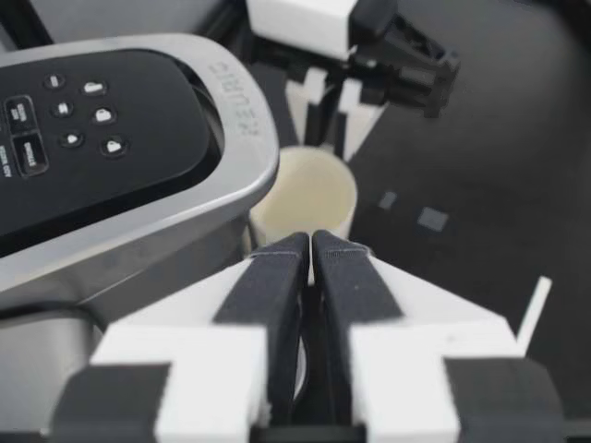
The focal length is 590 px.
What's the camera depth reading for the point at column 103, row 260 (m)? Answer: 0.205
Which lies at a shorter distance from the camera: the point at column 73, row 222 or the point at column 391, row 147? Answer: point at column 73, row 222
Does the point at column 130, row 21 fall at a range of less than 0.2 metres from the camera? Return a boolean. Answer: False
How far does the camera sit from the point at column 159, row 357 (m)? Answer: 0.061
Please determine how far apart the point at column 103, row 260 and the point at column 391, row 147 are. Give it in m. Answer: 0.394
